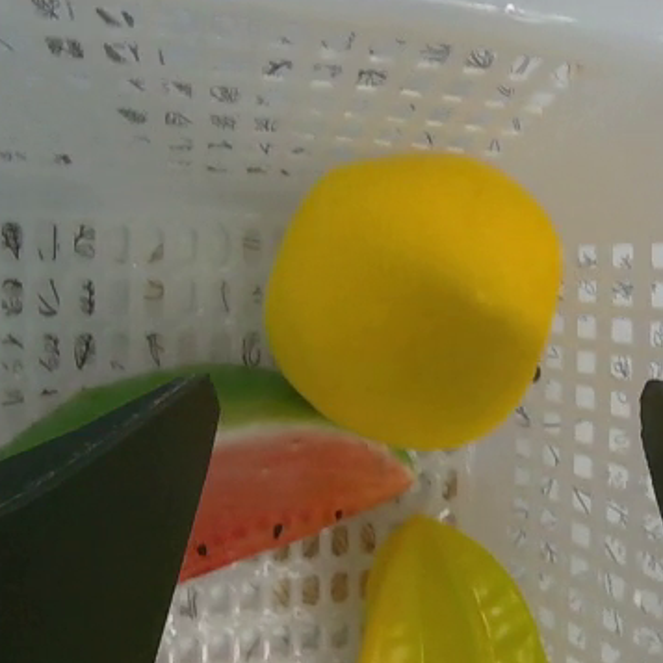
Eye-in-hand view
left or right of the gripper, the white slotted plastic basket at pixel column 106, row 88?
Left
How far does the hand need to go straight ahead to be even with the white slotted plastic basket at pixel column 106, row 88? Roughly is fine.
6 centimetres
